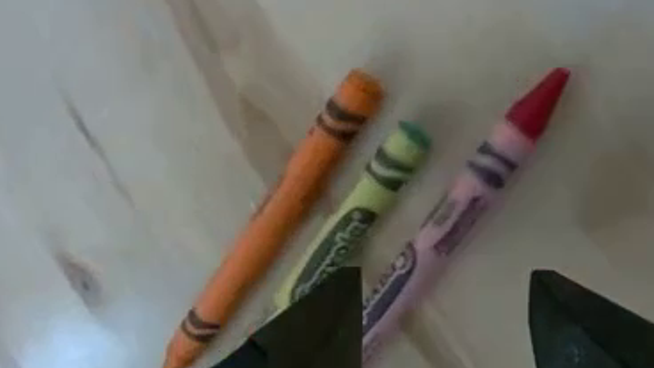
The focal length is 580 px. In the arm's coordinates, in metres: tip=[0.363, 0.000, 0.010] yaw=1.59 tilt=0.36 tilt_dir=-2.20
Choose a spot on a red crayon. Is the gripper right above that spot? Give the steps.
Red crayon: pixel (462, 203)
Where the gripper would land: (462, 275)
Gap right in the picture ≈ 0.001 m
Gap up in the picture ≈ 0.016 m
Picture right, in the arm's axes = (cos(yaw), sin(yaw)) = (cos(1.59), sin(1.59)) = (-0.019, 1.000)
Picture up, in the arm's axes = (-sin(yaw), cos(yaw)) = (-1.000, -0.019)
Move = gap right * picture right + gap up * picture up = 0.001 * (-0.019, 1.000) + 0.016 * (-1.000, -0.019) = (-0.016, 0.001) m
Goal = tip + move = (0.363, 0.000) + (-0.016, 0.001) = (0.347, 0.001) m
Distance to move = sqrt((-0.016)^2 + 0.001^2) = 0.016 m
Lined up (within 0.02 m)? 0.016 < 0.02, so yes
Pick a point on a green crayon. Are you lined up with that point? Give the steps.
Green crayon: pixel (350, 217)
Where the gripper would land: (462, 275)
Gap right in the picture ≈ -0.022 m
Gap up in the picture ≈ 0.012 m
Picture right, in the arm's axes = (cos(yaw), sin(yaw)) = (cos(1.59), sin(1.59)) = (-0.019, 1.000)
Picture up, in the arm's axes = (-sin(yaw), cos(yaw)) = (-1.000, -0.019)
Move = gap right * picture right + gap up * picture up = -0.022 * (-0.019, 1.000) + 0.012 * (-1.000, -0.019) = (-0.012, -0.022) m
Goal = tip + move = (0.363, 0.000) + (-0.012, -0.022) = (0.351, -0.022) m
Distance to move = sqrt((-0.012)^2 + (-0.022)^2) = 0.025 m
Lined up (within 0.02 m)? 0.025 >= 0.02, so no
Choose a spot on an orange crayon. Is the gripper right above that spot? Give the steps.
Orange crayon: pixel (271, 226)
Where the gripper would land: (462, 275)
Gap right in the picture ≈ -0.041 m
Gap up in the picture ≈ 0.010 m
Picture right, in the arm's axes = (cos(yaw), sin(yaw)) = (cos(1.59), sin(1.59)) = (-0.019, 1.000)
Picture up, in the arm's axes = (-sin(yaw), cos(yaw)) = (-1.000, -0.019)
Move = gap right * picture right + gap up * picture up = -0.041 * (-0.019, 1.000) + 0.010 * (-1.000, -0.019) = (-0.009, -0.041) m
Goal = tip + move = (0.363, 0.000) + (-0.009, -0.041) = (0.354, -0.041) m
Distance to move = sqrt((-0.009)^2 + (-0.041)^2) = 0.042 m
Lined up (within 0.02 m)? 0.042 >= 0.02, so no
